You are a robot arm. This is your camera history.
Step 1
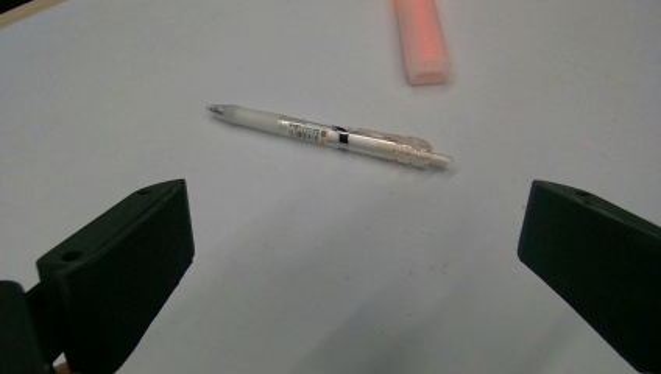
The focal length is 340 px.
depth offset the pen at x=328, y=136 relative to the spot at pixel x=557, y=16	-40 mm
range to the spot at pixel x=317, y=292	152 mm
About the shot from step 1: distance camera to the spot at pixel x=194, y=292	159 mm
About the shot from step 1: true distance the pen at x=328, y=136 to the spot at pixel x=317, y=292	84 mm
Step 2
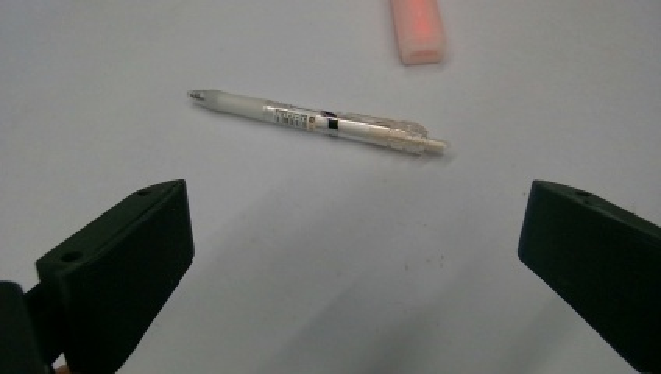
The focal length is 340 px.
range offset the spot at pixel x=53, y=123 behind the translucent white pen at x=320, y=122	35 mm
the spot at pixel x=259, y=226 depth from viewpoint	160 mm
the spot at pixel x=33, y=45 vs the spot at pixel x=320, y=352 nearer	the spot at pixel x=320, y=352
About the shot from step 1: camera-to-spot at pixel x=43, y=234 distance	186 mm
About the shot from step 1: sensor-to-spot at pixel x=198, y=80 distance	240 mm
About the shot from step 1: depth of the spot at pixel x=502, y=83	204 mm
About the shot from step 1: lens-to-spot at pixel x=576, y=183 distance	164 mm
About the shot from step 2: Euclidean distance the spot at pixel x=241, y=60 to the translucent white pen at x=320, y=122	84 mm
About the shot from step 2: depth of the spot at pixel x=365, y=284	142 mm
